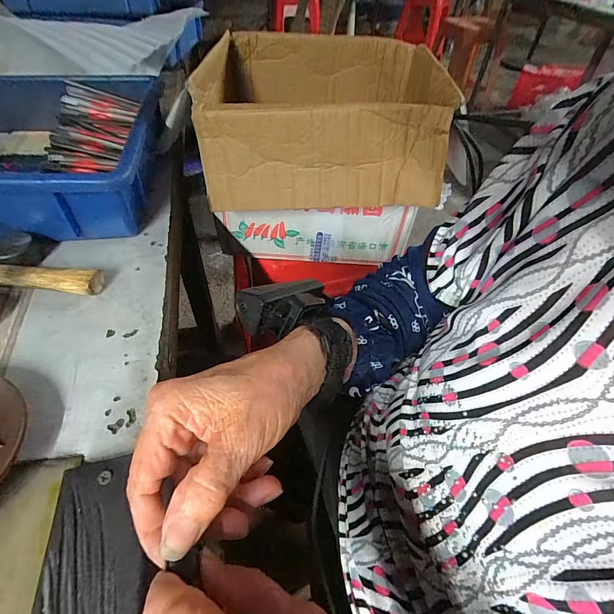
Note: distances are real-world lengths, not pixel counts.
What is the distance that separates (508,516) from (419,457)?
0.063 meters

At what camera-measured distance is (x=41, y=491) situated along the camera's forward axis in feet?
0.672

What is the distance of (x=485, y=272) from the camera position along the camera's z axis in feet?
0.752

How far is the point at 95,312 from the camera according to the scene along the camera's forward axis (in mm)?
297

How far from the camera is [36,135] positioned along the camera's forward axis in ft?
1.638

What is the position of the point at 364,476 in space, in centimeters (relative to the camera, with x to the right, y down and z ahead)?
(4.5, 13.3, 27.5)

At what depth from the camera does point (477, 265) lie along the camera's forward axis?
0.232 m

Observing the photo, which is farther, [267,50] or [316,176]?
[267,50]

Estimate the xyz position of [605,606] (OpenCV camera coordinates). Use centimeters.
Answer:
(11.1, 11.2, 13.1)

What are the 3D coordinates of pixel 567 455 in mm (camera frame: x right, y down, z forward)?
(118, 67, 159)

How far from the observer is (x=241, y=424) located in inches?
6.66

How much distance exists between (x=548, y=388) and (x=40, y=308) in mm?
366

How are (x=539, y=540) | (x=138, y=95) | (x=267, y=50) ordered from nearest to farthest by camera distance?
(x=539, y=540) < (x=138, y=95) < (x=267, y=50)

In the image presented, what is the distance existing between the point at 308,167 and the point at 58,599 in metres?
0.406

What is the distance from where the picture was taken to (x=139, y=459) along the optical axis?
0.545ft

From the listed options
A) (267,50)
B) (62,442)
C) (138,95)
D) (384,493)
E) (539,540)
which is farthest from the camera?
(267,50)

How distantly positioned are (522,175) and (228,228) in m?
0.390

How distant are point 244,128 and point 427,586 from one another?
427 mm

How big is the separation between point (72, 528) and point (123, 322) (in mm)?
149

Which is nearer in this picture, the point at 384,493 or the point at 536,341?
the point at 536,341

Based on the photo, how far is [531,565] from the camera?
0.158m

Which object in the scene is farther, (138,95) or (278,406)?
(138,95)

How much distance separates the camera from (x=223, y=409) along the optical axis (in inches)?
6.87
